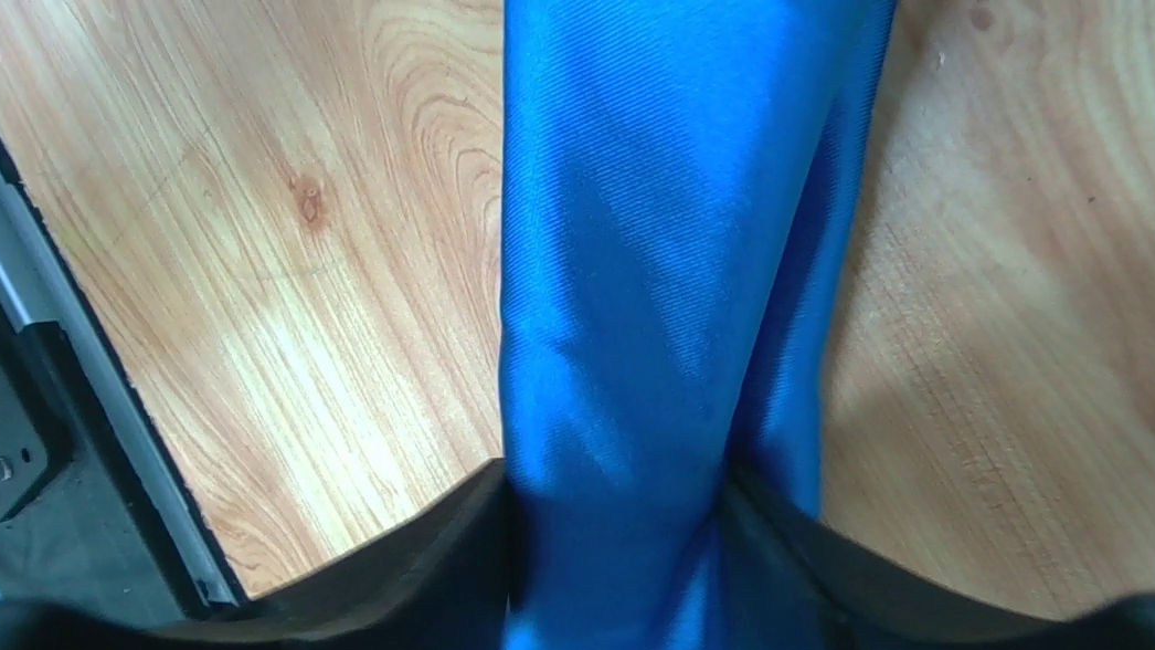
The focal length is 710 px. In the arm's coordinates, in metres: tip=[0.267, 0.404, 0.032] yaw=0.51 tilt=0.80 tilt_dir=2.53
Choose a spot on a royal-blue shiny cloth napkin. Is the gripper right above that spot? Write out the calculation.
Royal-blue shiny cloth napkin: pixel (687, 106)
Going straight down, the gripper lands at: (624, 477)
Error right in the image ≈ 0.021 m
Error up in the image ≈ 0.067 m
Image right, in the arm's axes = (cos(yaw), sin(yaw)) = (cos(0.51), sin(0.51)) = (0.873, 0.488)
Image up, in the arm's axes = (-sin(yaw), cos(yaw)) = (-0.488, 0.873)
Move = error right · image right + error up · image up = 0.021 · (0.873, 0.488) + 0.067 · (-0.488, 0.873) = (-0.014, 0.069) m
Goal = tip + move = (0.267, 0.404) + (-0.014, 0.069) = (0.253, 0.473) m
Distance to move = √((-0.014)² + 0.069²) = 0.070 m
Lined up (within 0.02 m)? 0.070 ≥ 0.02, so no
